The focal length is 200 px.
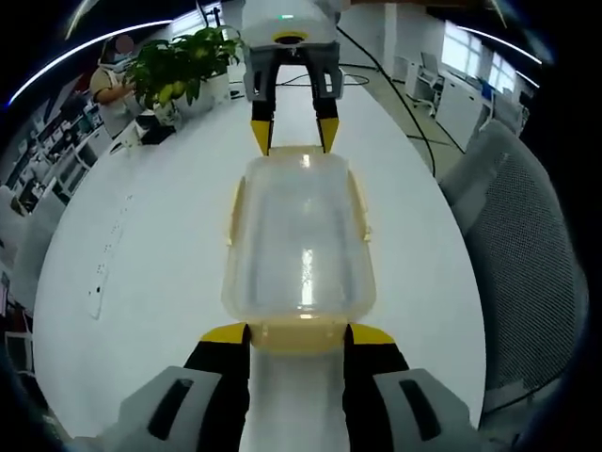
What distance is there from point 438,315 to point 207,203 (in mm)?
341

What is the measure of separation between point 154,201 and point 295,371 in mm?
346

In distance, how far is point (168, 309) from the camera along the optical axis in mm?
190

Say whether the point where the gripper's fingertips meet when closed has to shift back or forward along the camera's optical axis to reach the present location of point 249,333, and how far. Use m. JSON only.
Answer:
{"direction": "back", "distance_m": 0.019}

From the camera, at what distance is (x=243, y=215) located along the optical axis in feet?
0.51

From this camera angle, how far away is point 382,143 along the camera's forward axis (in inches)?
13.27

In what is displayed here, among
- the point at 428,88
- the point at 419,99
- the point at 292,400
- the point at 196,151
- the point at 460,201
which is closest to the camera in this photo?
the point at 292,400

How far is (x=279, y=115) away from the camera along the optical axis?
41.9 cm

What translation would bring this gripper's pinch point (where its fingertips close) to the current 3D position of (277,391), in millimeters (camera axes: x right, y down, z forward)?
(-16, 99, 20)

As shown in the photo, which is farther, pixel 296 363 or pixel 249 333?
pixel 296 363

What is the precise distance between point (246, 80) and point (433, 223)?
29.2cm

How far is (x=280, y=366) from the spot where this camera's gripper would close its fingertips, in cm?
8.4

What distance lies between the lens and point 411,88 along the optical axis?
87.77 inches

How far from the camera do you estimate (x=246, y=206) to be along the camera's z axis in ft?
0.52

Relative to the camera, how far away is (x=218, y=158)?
33.6cm

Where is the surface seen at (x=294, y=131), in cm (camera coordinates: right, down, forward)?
(-0.6, -20.6, 36.8)

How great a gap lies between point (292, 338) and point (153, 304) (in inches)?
7.82

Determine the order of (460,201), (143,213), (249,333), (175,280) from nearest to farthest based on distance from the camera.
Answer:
(249,333) < (175,280) < (460,201) < (143,213)

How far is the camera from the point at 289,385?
0.483 feet

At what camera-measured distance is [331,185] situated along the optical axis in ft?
0.54

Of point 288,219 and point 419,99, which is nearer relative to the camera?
point 288,219

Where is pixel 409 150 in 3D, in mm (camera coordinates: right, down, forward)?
(224, -165, 328)

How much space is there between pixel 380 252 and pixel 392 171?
15.7 cm

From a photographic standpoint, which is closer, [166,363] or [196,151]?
[166,363]

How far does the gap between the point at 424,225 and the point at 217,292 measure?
275 mm

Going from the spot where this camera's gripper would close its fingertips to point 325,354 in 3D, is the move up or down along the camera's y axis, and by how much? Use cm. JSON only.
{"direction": "down", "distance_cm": 6.4}

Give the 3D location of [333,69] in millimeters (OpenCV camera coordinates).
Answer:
(36, -164, 148)
